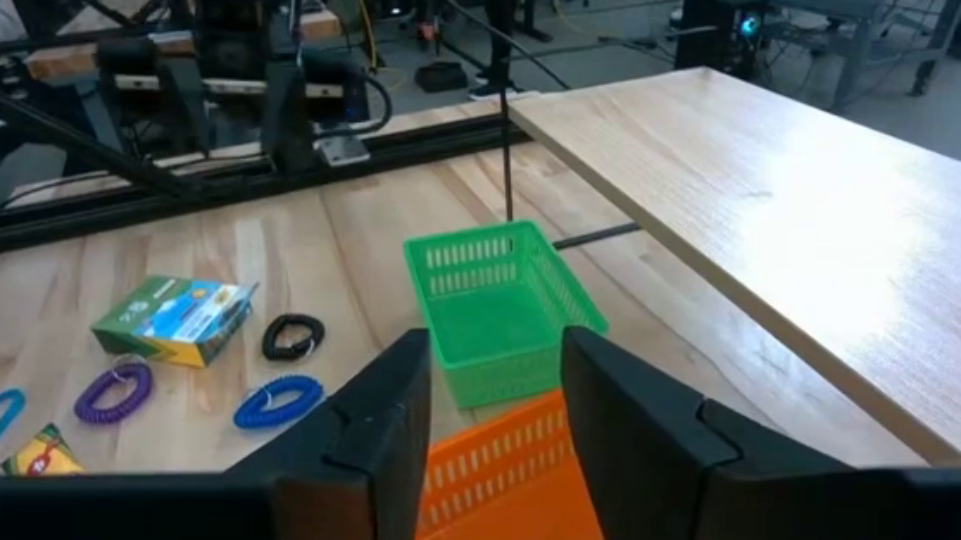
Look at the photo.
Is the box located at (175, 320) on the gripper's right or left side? left
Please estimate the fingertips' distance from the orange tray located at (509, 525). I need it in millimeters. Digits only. 235
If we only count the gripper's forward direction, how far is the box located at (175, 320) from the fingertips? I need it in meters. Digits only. 0.300
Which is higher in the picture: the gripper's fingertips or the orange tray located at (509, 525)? the gripper's fingertips
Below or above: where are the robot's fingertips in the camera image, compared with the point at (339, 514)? above
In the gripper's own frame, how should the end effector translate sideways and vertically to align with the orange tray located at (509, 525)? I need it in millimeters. right: 20 / down: 186
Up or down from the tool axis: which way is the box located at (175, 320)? down
